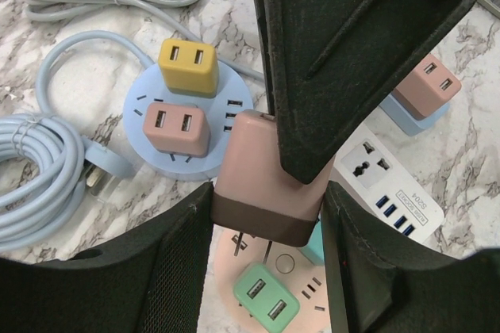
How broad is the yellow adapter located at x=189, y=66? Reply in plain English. Maybe 43 mm.
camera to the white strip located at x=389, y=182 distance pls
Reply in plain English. 290 mm or so.
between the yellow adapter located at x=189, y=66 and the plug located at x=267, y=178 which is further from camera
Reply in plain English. The yellow adapter sits farther back.
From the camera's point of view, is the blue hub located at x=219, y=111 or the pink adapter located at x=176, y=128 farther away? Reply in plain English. The blue hub.
